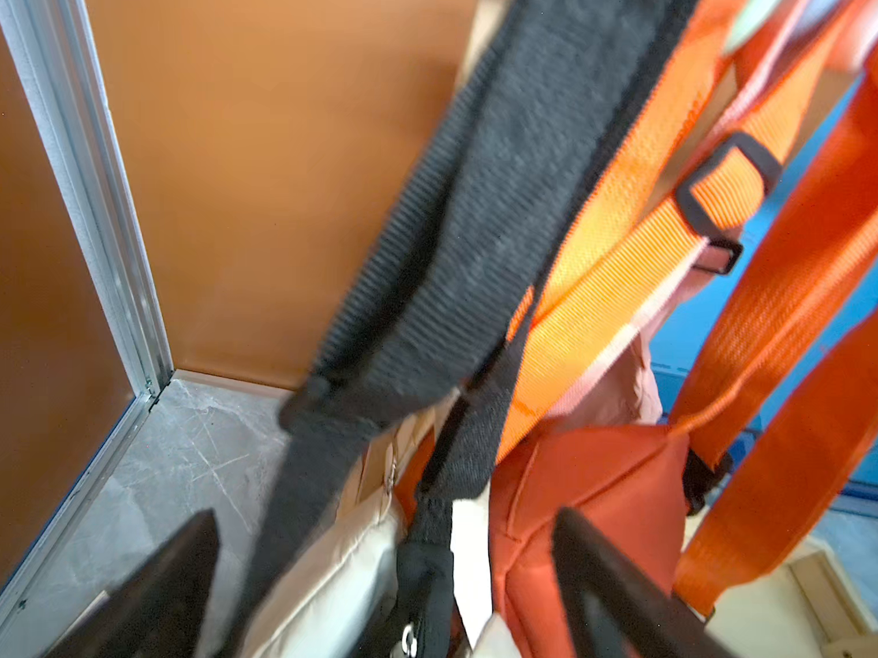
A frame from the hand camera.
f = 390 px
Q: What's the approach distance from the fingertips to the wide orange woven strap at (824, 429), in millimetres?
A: Approx. 80 millimeters
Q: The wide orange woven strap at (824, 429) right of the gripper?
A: Yes
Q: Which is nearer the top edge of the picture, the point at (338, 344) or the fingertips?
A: The point at (338, 344)
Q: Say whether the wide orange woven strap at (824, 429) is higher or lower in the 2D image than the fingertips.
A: Higher
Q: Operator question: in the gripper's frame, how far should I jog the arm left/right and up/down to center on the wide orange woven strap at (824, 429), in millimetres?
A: 210 millimeters right / 43 millimeters down
